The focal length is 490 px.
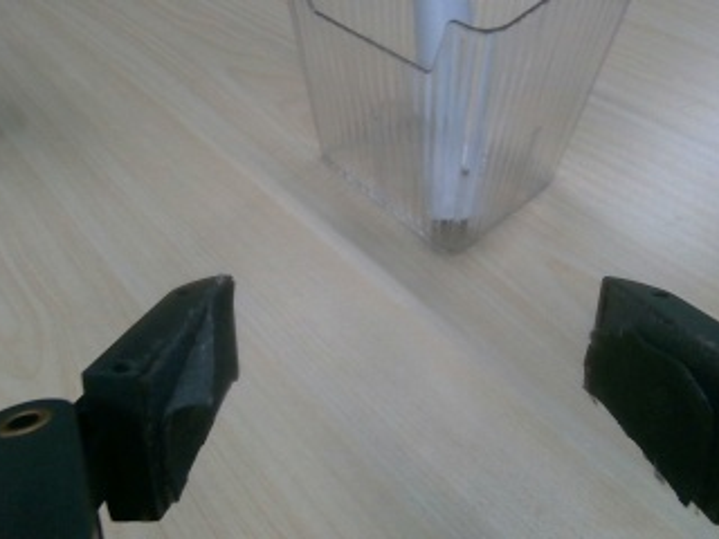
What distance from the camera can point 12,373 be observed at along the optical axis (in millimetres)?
198

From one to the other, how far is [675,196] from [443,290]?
131 mm

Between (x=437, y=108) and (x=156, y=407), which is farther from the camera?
(x=437, y=108)

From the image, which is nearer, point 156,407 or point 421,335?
point 156,407

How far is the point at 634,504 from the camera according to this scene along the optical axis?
0.16 metres

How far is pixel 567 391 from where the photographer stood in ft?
0.59

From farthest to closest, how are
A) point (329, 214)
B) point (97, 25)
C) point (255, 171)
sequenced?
point (97, 25)
point (255, 171)
point (329, 214)

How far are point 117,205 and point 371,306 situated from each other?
14.6 cm

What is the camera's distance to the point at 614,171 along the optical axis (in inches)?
9.85

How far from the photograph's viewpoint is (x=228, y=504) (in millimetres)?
164

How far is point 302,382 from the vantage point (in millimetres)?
189

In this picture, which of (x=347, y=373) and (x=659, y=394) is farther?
(x=347, y=373)

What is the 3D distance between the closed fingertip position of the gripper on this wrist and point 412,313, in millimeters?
94

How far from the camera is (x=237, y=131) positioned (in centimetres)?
28.4

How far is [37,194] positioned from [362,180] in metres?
0.17

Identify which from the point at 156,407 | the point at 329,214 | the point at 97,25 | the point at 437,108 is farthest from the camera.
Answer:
the point at 97,25

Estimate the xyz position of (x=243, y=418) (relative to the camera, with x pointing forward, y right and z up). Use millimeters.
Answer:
(181, -43, -55)

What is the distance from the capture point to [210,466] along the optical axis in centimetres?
17.2

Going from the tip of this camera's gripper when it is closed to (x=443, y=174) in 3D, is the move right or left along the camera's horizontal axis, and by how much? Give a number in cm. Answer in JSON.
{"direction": "right", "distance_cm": 2.2}

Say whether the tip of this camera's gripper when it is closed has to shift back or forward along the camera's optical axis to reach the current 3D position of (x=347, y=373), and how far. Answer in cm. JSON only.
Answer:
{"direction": "forward", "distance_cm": 7.7}

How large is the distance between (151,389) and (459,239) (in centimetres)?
16.8

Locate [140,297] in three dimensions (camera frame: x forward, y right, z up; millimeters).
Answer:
(217, -97, -12)

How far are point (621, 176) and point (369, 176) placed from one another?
0.428ft

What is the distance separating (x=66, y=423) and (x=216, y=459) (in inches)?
4.79

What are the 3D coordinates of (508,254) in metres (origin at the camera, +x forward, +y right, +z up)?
(0.221, 0.068, 0.007)

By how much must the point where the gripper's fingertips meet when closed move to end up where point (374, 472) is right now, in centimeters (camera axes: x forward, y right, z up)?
(5.5, -0.6, -6.3)

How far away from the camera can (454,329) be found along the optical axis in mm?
199
